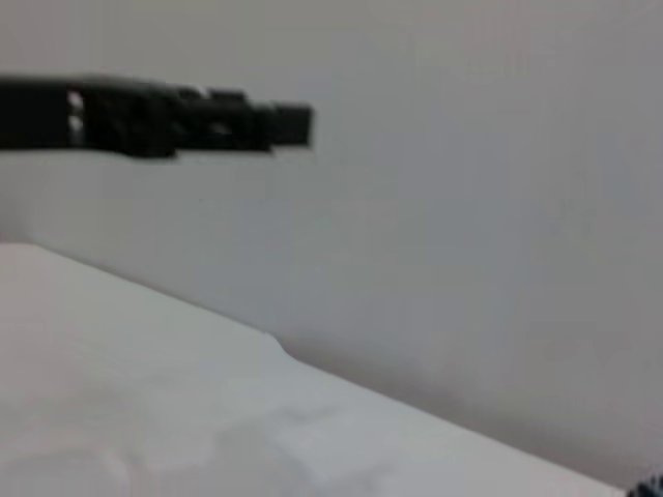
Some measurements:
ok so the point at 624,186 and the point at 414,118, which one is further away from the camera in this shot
the point at 414,118
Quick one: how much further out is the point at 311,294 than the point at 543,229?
4.7 inches
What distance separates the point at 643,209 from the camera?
14.4 inches
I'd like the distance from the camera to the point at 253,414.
16.9 inches
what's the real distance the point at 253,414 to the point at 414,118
9.1 inches
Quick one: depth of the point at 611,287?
15.2 inches
